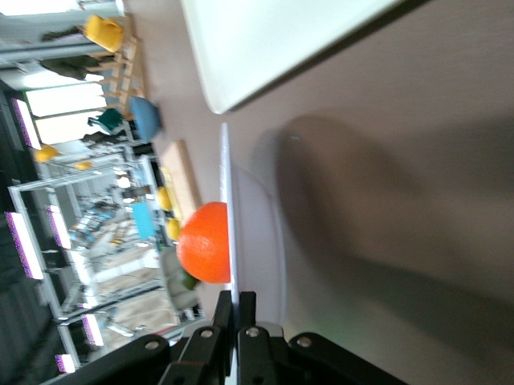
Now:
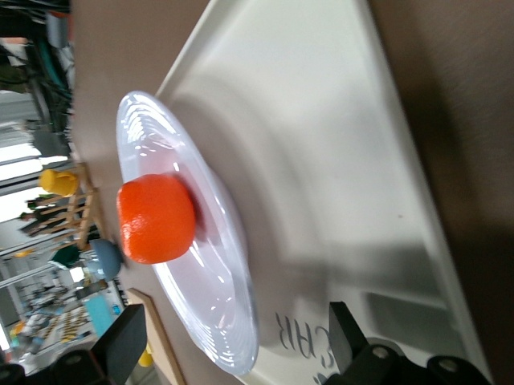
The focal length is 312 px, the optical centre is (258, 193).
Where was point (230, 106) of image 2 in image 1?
out of view
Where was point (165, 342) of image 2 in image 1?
[193, 186]
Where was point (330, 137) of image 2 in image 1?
out of view
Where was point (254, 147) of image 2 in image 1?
out of view
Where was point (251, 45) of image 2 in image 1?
out of view
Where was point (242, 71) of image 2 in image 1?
out of view
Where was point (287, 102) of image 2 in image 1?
out of view
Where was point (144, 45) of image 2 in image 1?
out of view
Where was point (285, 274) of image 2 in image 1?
out of view
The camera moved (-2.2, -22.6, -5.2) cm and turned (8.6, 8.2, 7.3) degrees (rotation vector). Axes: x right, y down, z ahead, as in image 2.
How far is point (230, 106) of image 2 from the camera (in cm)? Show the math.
In image 1: out of view, so can't triangulate
Depth ~ 18.4 cm
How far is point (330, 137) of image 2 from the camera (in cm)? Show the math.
In image 1: out of view, so can't triangulate
Depth ~ 13.1 cm
